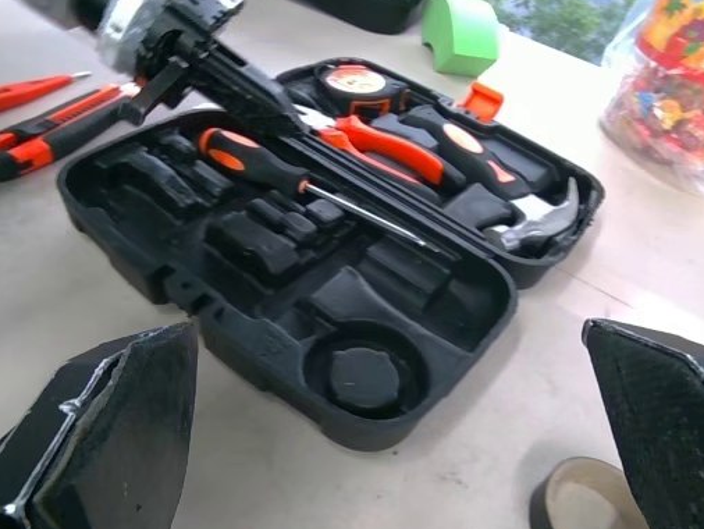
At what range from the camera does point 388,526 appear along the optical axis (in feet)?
0.751

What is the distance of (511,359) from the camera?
30.2 cm

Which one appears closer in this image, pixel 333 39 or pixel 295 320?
pixel 295 320

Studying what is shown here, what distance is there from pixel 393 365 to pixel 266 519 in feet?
0.295

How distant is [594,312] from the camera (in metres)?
0.339

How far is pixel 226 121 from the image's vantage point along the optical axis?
1.226 feet

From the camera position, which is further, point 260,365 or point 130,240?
point 130,240

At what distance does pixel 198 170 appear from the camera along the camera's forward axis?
1.114ft

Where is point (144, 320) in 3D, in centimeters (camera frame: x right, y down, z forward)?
(-10.8, 2.9, 27.8)

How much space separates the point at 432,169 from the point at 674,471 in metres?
0.326

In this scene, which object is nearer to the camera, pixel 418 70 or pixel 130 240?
pixel 130 240

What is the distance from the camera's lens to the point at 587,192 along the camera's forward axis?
0.407 m

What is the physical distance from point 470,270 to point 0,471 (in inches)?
11.20

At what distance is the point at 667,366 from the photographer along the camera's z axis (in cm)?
7.7

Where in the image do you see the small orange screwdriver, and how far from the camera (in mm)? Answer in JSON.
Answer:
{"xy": [4, 96], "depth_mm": 369}

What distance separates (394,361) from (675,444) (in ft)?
0.641

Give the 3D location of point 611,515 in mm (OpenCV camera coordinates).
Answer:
(117, 114, 249)

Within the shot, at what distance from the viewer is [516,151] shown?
42.0 cm
